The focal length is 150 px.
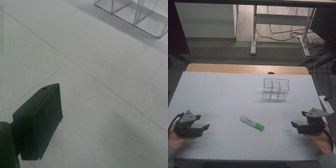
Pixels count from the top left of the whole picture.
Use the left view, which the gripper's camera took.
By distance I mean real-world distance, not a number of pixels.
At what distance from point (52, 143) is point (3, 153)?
0.272 ft

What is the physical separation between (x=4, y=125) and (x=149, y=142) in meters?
0.11

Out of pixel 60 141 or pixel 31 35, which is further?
pixel 31 35

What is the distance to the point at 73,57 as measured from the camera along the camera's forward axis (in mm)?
186

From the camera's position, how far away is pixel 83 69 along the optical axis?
174mm

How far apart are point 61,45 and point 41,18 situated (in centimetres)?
6.8

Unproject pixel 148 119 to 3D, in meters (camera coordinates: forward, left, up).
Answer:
(0.135, -0.060, -0.034)

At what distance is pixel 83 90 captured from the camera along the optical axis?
0.519 ft

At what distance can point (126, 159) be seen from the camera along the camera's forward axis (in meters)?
0.12

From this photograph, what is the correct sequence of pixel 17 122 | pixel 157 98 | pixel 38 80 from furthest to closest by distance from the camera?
pixel 38 80 > pixel 157 98 > pixel 17 122

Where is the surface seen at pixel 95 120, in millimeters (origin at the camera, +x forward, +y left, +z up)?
(139, -11, -34)

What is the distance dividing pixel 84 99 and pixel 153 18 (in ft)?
0.57

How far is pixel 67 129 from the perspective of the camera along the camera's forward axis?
0.14m

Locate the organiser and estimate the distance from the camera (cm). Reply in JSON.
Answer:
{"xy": [138, 13], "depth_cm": 20.3}

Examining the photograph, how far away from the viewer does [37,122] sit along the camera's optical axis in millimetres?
70

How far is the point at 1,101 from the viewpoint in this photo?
0.16 m

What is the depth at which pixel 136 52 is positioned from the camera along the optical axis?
18.6cm

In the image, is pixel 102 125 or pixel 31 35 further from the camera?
pixel 31 35
